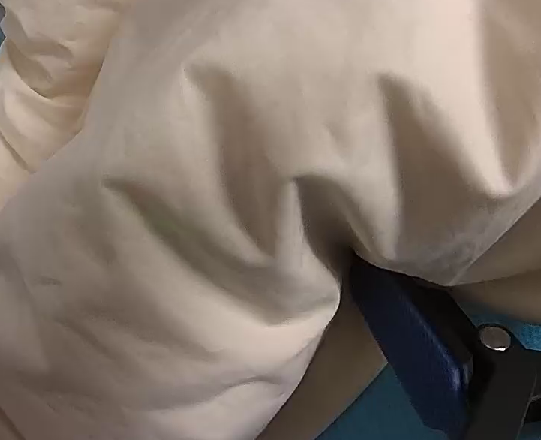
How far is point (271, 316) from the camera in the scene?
0.281 feet

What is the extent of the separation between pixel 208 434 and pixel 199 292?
0.035 meters

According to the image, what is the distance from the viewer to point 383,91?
0.068 m

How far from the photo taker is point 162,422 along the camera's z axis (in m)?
0.088

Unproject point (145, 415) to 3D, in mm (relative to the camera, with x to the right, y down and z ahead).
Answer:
(-23, 41, 87)

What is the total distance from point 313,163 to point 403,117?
0.016 meters

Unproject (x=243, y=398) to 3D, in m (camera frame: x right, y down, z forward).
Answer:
(-0.004, 0.037, 0.091)

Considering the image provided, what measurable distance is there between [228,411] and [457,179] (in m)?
0.062

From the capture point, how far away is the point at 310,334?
0.090m

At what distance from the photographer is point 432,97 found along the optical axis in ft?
0.222

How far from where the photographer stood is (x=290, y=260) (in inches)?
3.10

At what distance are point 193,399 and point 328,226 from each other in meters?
0.042

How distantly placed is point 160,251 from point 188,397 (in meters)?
0.032

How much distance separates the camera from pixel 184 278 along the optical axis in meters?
0.079

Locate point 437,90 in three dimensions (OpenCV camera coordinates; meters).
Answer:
(0.027, -0.019, 0.068)

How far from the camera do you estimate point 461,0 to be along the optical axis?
71 mm

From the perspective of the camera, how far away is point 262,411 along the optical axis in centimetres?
9.6

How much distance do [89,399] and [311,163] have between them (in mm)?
67
